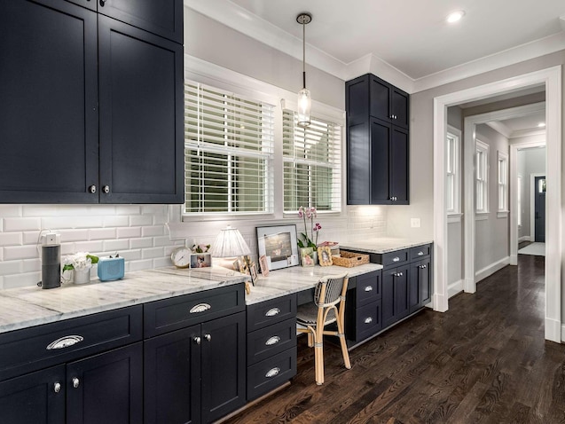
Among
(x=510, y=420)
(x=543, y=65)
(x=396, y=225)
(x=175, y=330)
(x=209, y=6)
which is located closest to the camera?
(x=175, y=330)

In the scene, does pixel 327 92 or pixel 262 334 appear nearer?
pixel 262 334

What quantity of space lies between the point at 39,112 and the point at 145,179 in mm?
590

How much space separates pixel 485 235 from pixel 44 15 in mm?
6723

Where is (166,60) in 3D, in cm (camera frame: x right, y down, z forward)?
(-72, -94, 202)

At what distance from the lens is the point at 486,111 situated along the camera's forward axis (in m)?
4.96

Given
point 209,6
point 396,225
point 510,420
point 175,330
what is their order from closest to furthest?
point 175,330 → point 510,420 → point 209,6 → point 396,225

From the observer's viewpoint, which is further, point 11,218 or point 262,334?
point 262,334

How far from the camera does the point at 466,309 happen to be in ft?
14.2

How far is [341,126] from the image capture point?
12.9ft

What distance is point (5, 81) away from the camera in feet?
4.80

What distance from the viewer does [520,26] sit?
308cm

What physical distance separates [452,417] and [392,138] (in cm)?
305

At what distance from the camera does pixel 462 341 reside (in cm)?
334

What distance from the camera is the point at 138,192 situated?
191 cm

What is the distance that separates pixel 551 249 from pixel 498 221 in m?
3.64

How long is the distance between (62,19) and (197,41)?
3.61ft

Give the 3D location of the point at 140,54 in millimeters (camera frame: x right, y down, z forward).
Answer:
(-832, -923, 1904)

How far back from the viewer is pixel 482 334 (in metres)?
3.51

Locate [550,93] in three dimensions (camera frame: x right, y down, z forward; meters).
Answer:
(2.76, -1.22, 3.34)

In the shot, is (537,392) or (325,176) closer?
(537,392)

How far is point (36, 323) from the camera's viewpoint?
131 cm

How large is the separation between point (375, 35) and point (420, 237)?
2541 mm
